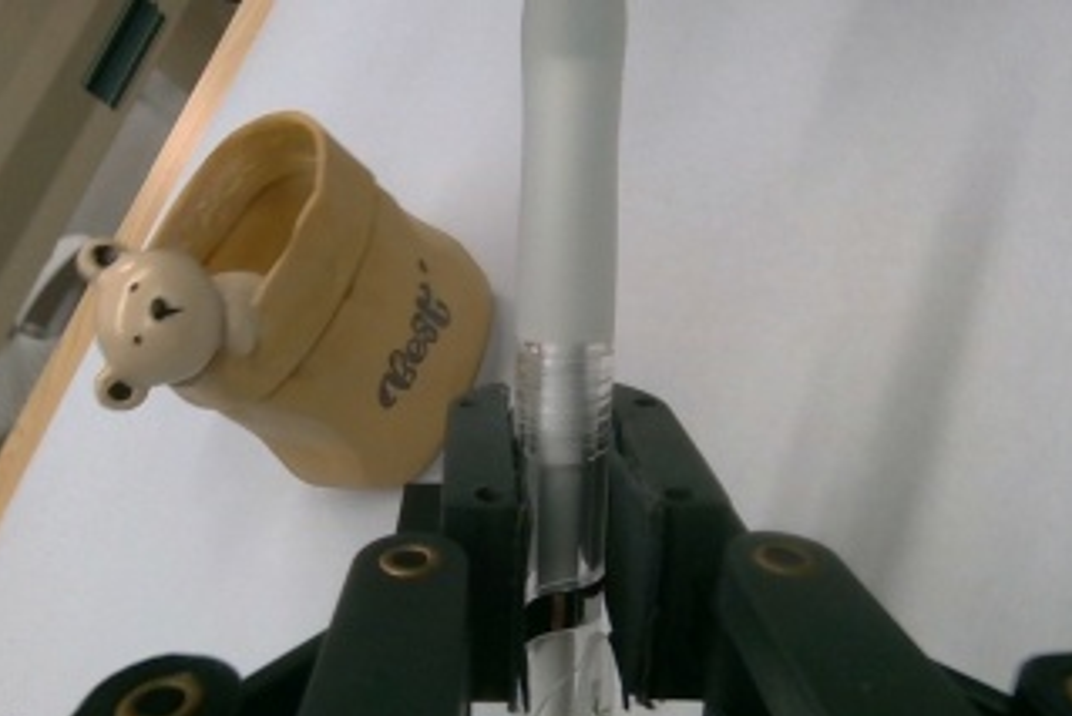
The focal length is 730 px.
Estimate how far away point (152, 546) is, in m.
0.283
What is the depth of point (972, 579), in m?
0.135
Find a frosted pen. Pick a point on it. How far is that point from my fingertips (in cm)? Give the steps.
Where the fingertips would meet: at (537, 452), depth ≈ 11.4 cm
Frosted pen: at (569, 354), depth ≈ 8.7 cm
Ahead = object depth - fingertip depth = 8.7 - 11.4 = -2.7 cm
Right of the fingertips ≈ 0.2 cm
Down from the fingertips ≈ -1.3 cm
Straight-line distance = √(ahead² + right² + down²) = √((-2.7)² + 0.2² + (-1.3)²) = 3.0 cm
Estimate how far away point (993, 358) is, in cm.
14.6
